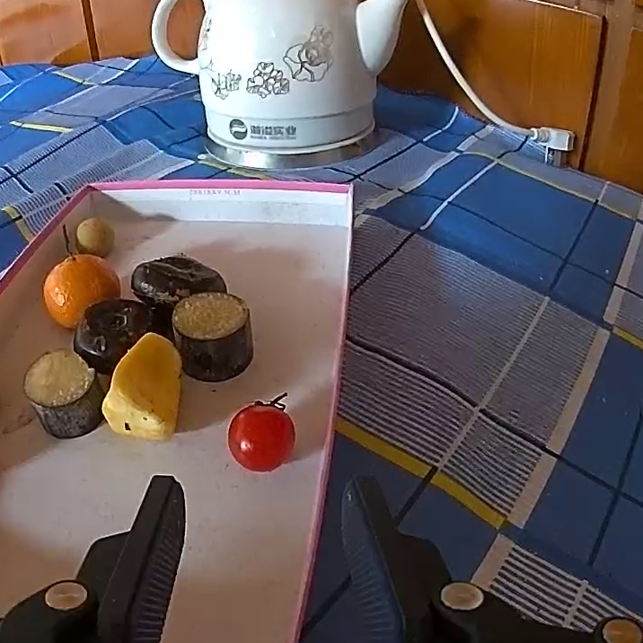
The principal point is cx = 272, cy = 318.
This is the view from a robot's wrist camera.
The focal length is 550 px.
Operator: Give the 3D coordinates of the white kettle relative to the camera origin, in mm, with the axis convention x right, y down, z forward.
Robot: (9, -210, 369)
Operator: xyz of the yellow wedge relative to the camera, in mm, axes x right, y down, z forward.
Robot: (-46, 22, 212)
